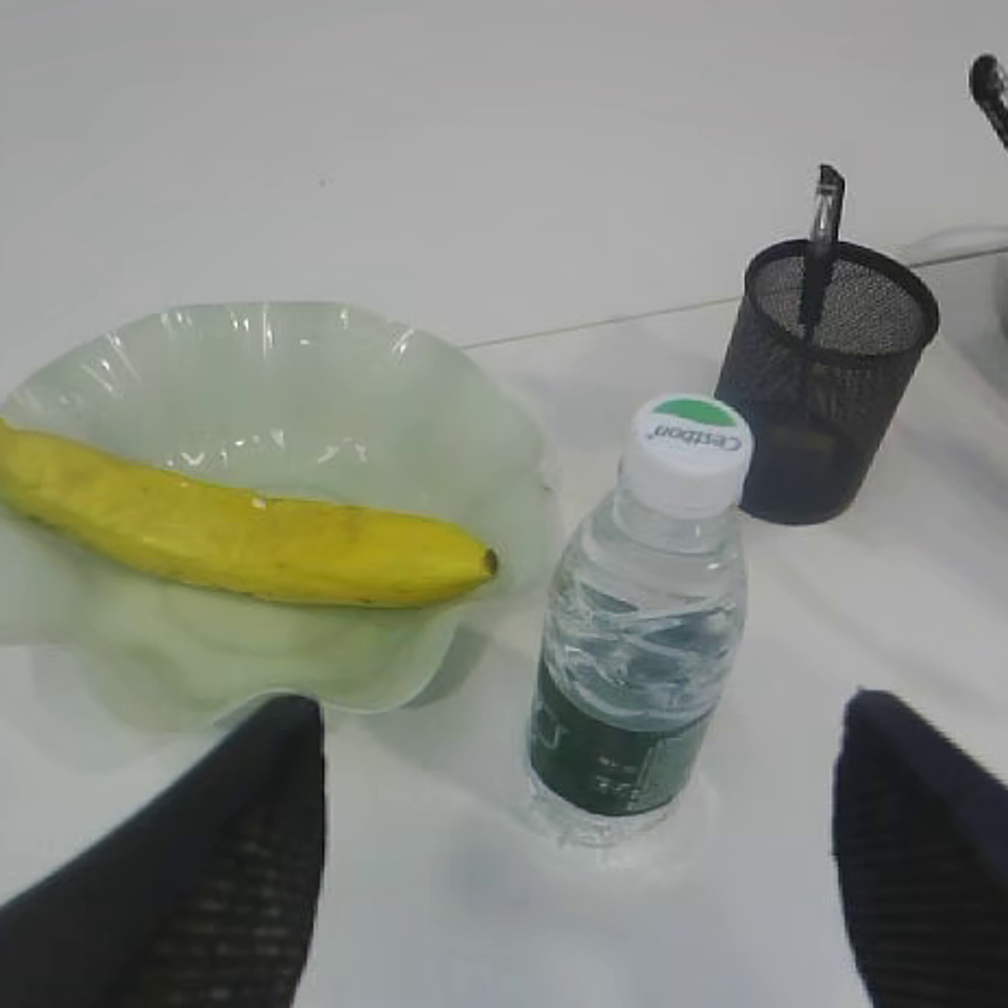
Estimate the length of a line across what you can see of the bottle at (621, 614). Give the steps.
Physical span ≈ 5.7 cm
Opposite edges: (547, 603), (740, 633)
Apparent span = sqrt((740 - 547)^2 + (633 - 603)^2) = 195 px
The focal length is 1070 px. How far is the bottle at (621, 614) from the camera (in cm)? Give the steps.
Distance from the camera = focal length * physical span / apparent span = 1070 * 5.7 / 195 = 31.3 cm
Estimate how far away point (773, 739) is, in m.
0.42
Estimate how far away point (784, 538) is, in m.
0.50
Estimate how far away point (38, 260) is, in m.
0.57
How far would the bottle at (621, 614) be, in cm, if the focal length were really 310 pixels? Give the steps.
Distance from the camera = focal length * physical span / apparent span = 310 * 5.7 / 195 = 9.1 cm
